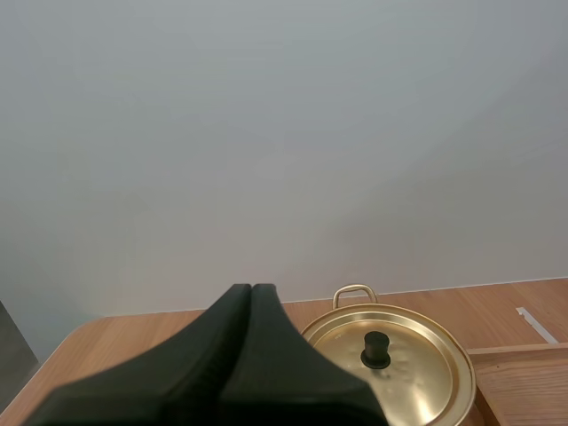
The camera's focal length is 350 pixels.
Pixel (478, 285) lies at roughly 53.9 cm from the camera.
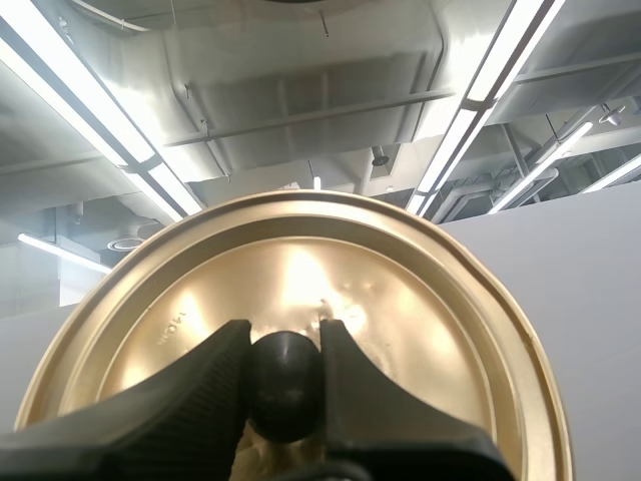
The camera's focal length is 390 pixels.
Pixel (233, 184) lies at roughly 328.9 cm from the camera.
